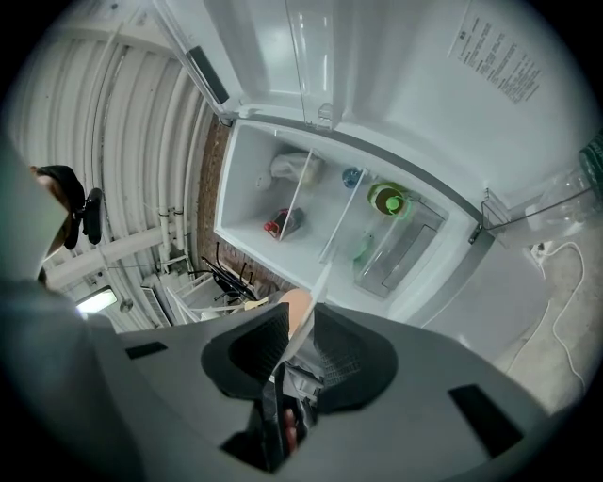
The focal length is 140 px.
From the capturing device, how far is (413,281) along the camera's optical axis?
1.320ft

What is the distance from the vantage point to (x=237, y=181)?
1.694 feet

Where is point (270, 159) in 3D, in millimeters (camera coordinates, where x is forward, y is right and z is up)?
(602, -143, 361)

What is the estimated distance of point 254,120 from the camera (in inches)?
11.76

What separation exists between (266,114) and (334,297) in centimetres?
55.9

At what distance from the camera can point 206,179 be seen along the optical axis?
1.275 m

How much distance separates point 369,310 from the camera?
453mm

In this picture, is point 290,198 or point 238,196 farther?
point 290,198

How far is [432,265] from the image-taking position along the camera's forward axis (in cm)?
34.0

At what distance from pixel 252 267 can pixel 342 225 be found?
0.992 metres

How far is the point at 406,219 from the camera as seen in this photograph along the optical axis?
397mm

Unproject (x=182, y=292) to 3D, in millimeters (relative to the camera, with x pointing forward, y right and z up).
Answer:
(1012, -1071, -491)

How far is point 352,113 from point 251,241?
52.6 cm

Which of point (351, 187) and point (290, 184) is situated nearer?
point (351, 187)

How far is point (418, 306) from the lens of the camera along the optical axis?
33.5cm

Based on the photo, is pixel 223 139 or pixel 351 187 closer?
pixel 351 187

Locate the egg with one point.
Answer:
(296, 304)

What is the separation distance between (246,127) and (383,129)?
448 millimetres
